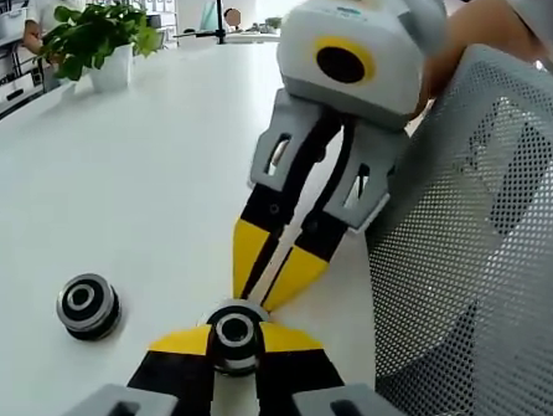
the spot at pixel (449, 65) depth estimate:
6 inches
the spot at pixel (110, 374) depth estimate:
4 inches
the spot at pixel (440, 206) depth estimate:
7 inches
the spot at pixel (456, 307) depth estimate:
5 inches
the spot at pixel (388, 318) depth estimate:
7 inches
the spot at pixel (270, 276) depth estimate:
7 inches
